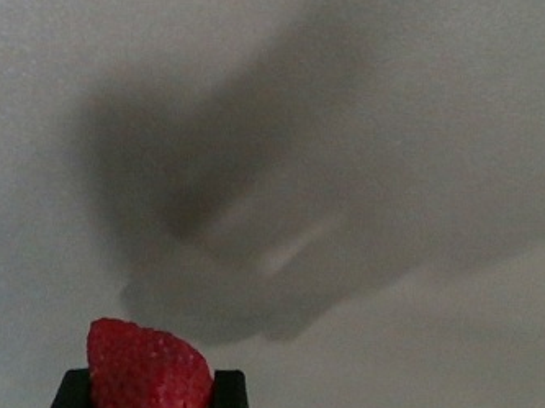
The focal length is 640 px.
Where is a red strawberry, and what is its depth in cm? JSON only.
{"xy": [146, 392], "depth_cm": 14.1}
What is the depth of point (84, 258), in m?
0.167
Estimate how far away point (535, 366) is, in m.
0.184
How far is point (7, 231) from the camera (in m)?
0.163
